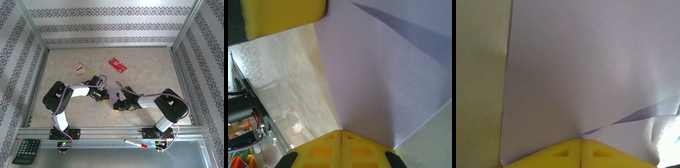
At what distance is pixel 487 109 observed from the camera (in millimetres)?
67

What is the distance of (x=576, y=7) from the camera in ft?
0.228

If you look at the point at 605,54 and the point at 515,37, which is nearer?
the point at 515,37

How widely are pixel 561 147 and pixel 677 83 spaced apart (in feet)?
0.240

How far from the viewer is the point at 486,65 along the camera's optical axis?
0.061 meters

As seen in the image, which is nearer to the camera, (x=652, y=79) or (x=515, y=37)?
(x=515, y=37)

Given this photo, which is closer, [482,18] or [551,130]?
[482,18]

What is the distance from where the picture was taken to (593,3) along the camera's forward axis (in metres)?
0.073

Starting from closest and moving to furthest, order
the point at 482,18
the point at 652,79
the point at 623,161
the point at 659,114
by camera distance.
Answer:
the point at 482,18 → the point at 623,161 → the point at 652,79 → the point at 659,114

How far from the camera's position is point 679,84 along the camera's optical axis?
0.133 meters

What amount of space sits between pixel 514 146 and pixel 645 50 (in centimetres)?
5.7

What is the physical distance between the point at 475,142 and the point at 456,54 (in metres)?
0.024

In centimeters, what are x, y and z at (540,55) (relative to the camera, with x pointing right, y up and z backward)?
(-0.7, 0.7, -6.9)

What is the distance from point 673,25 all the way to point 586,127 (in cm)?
5.3

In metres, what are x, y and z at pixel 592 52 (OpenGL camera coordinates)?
(0.007, 0.010, -0.081)

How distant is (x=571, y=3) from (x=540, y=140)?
0.042 metres

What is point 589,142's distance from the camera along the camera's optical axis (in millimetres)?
90

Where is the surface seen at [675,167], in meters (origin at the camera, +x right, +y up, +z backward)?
(0.060, -0.046, -0.154)

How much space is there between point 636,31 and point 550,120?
41mm

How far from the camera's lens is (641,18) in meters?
0.090

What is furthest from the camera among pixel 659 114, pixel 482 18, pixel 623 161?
pixel 659 114

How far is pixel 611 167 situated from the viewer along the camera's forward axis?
0.075m

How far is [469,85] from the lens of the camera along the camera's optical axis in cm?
6.1
